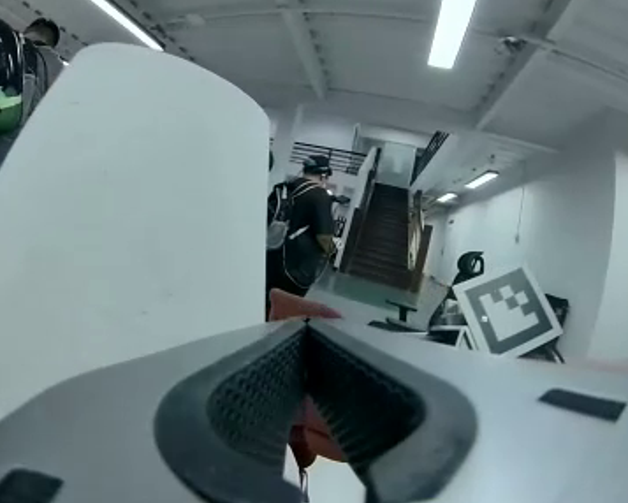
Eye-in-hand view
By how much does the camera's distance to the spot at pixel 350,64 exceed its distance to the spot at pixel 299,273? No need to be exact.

Approximately 0.7 m.

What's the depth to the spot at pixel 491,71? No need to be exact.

Approximately 1.9 m.

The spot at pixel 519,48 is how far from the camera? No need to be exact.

Approximately 1.2 m.

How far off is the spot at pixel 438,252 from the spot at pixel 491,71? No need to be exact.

Approximately 4.2 m.

